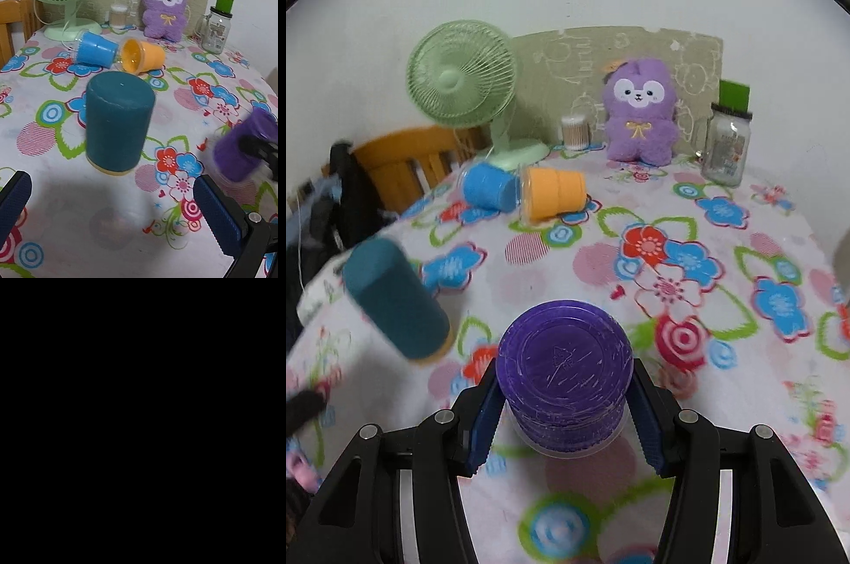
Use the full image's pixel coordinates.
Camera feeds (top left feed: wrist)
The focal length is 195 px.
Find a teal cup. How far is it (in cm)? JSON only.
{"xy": [119, 127], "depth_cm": 16.5}
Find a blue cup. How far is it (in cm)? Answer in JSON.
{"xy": [95, 50], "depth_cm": 35.9}
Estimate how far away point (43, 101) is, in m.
0.307
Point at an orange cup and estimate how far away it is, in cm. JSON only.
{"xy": [141, 56], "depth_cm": 34.0}
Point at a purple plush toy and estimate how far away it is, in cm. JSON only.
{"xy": [165, 10], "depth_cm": 48.4}
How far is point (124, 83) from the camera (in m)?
0.171
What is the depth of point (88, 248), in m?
0.158
